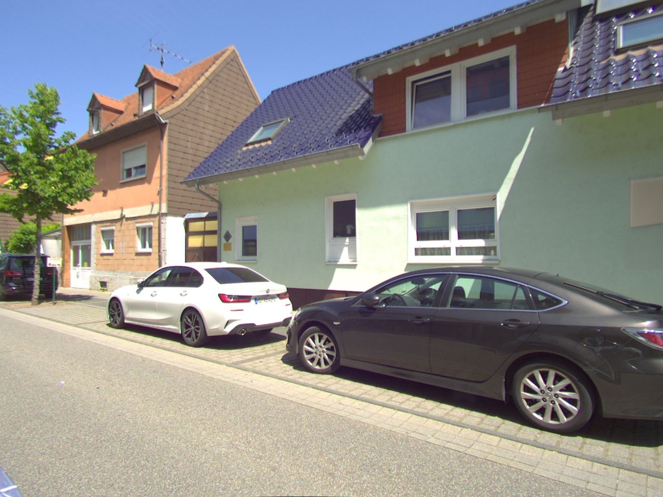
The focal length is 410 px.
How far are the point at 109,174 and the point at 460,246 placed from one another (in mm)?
16361

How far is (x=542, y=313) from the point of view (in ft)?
13.1

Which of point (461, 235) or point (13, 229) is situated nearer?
point (461, 235)

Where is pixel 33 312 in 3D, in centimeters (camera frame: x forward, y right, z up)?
(1210, -916, -192)

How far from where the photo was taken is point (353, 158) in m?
9.98

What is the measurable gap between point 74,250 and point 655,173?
23990mm

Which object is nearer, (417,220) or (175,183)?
(417,220)

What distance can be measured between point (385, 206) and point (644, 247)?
4967mm

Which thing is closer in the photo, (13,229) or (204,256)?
(204,256)

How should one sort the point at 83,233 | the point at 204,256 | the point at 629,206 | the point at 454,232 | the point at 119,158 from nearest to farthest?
the point at 629,206 < the point at 454,232 < the point at 204,256 < the point at 119,158 < the point at 83,233

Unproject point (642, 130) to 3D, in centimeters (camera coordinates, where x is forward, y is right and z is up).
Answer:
(749, 531, 197)

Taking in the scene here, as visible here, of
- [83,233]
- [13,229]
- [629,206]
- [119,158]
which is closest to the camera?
[629,206]

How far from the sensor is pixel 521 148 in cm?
855

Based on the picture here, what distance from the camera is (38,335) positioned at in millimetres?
8233

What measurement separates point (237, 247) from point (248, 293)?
6.81m

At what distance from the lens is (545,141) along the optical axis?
327 inches

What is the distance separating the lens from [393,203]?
10136 millimetres

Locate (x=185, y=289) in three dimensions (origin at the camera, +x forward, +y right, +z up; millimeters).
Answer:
(7140, -2581, -708)

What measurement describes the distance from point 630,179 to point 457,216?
305cm

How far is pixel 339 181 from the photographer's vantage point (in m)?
11.0

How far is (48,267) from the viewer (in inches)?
518

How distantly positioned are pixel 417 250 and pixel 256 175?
16.5ft

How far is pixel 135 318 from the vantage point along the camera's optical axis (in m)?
8.12
